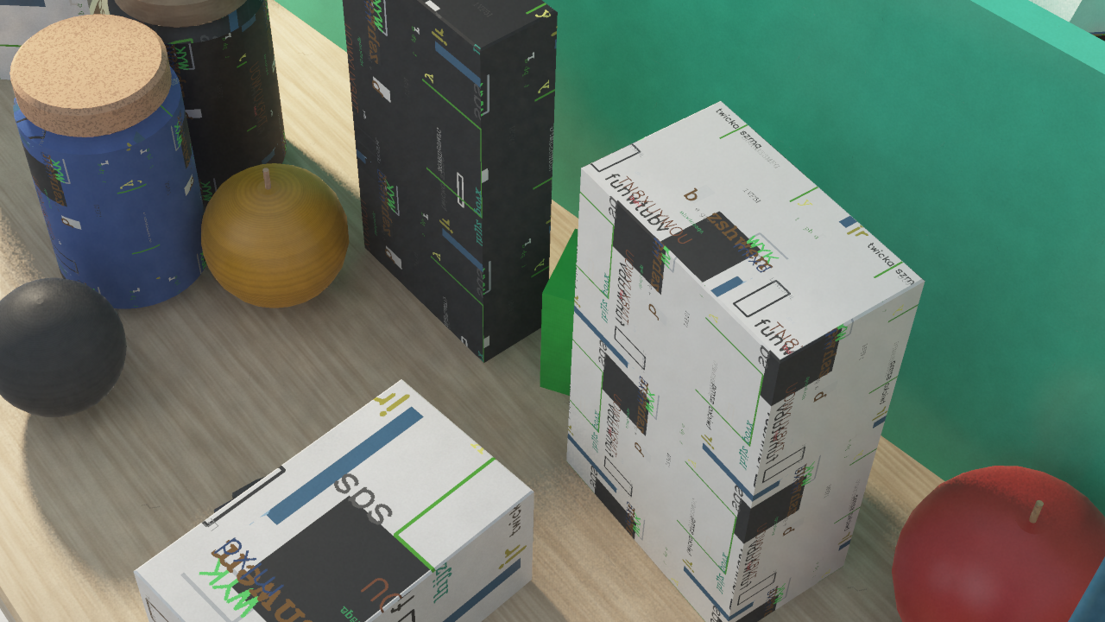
How far off is the ball at x=59, y=347 from whoever took this picture? Round it. Don't use digits.

twenty-five inches

At what distance from the camera does the spot at x=520, y=312 appear? Round it. Don't use digits.

twenty-eight inches

What's the 3D distance the jar at x=110, y=157 to the spot at x=254, y=66? Round it. Don't use digits.

four inches

